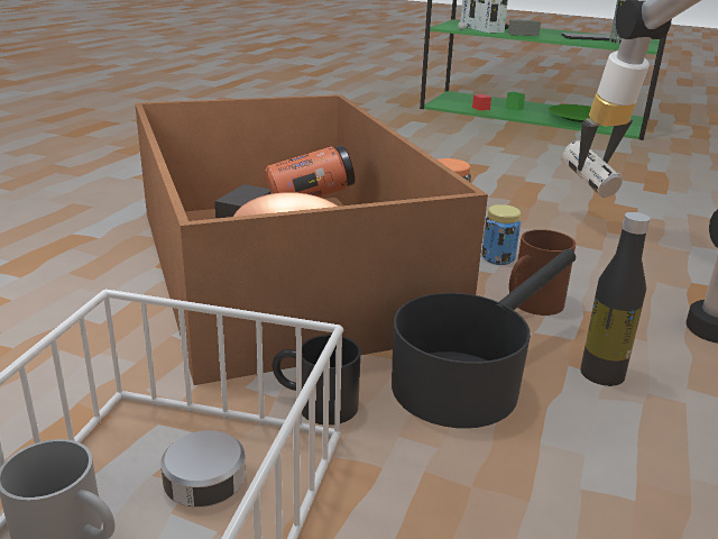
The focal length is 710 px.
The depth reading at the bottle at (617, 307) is 88.2 cm.
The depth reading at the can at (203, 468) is 72.3 cm.
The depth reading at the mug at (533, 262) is 106.8 cm.
